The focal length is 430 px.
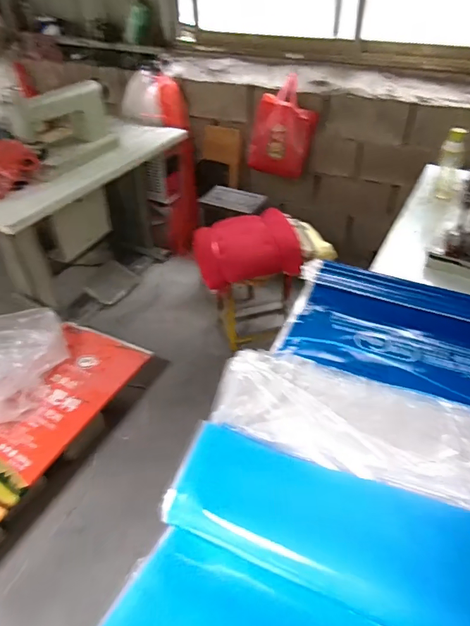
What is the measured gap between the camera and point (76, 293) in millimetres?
2301

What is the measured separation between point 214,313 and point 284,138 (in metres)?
0.992

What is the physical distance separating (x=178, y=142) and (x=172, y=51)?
53.2 cm

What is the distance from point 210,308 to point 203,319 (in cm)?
9.0

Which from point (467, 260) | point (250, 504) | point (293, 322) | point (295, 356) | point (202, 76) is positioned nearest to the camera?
point (250, 504)

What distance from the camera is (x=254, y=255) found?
172.6 cm

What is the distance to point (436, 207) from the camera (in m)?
1.611

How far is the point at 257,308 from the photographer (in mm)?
2304

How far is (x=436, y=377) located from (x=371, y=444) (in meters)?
0.283

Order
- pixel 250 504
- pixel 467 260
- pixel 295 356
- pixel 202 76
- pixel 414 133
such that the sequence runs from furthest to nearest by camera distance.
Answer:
pixel 202 76
pixel 414 133
pixel 467 260
pixel 295 356
pixel 250 504

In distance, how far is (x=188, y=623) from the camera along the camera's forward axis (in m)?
0.631

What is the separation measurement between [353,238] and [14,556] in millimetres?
2205

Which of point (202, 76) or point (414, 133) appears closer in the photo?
point (414, 133)

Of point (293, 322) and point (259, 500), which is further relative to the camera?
point (293, 322)

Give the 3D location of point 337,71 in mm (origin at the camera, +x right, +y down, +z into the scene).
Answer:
(537, -1247, 2192)

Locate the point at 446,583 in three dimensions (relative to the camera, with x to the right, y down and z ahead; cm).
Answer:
(30.4, 38.5, 60.7)

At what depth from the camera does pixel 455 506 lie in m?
0.668

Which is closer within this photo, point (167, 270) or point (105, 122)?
point (105, 122)

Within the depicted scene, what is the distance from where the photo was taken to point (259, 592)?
0.679m

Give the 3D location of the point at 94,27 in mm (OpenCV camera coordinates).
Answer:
(-769, -1586, 2390)

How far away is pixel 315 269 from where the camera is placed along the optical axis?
1.205 meters

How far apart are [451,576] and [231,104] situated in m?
2.339

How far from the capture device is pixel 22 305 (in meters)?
2.262
